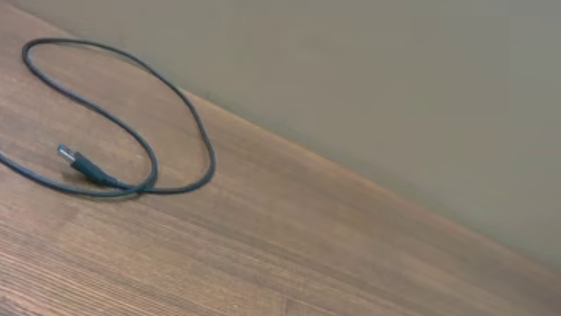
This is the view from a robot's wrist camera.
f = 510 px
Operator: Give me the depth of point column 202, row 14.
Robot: 23.1 in
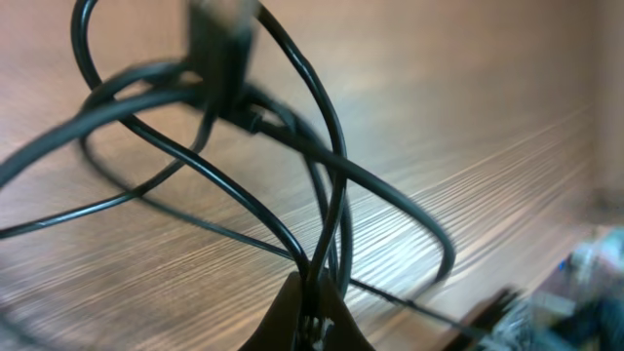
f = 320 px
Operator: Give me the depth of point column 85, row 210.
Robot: 7.3 in
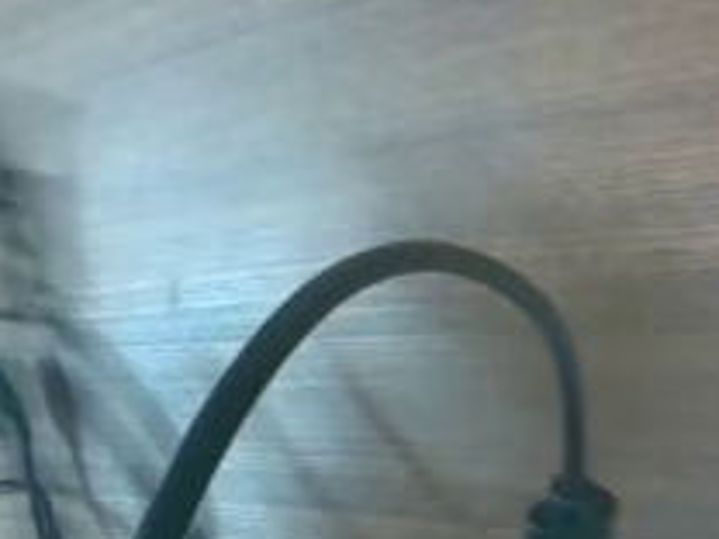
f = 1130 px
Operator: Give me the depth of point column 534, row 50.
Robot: 16.0 in
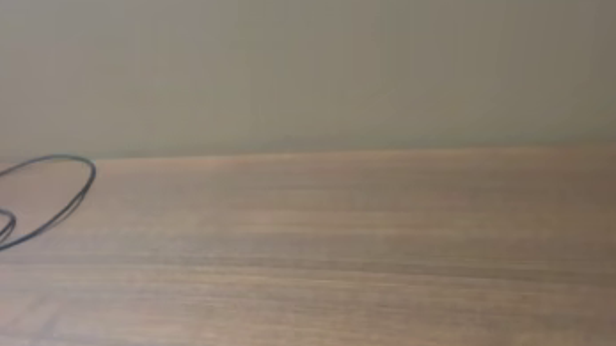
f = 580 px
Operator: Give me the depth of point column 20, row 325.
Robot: 18.5 in
